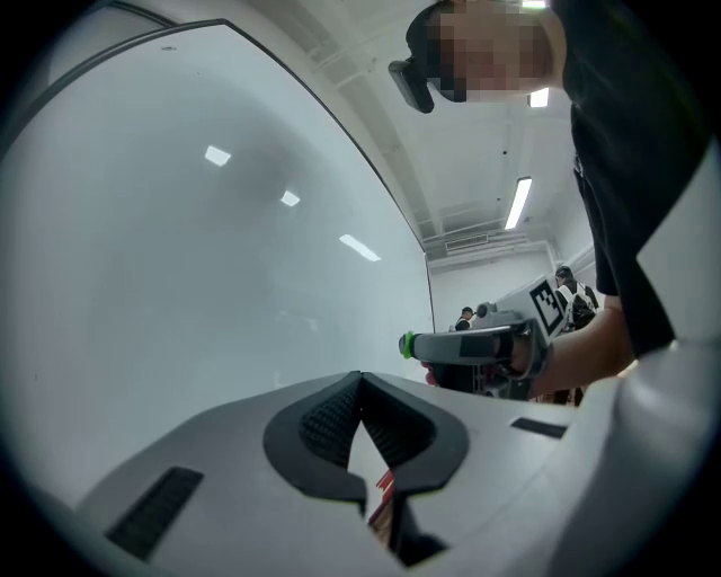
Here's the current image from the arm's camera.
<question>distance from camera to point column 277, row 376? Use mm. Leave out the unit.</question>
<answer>143</answer>
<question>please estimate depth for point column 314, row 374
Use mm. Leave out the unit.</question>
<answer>181</answer>
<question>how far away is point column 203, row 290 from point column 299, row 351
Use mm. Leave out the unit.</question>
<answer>109</answer>
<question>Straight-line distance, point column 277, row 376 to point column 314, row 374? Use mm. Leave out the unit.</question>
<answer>49</answer>
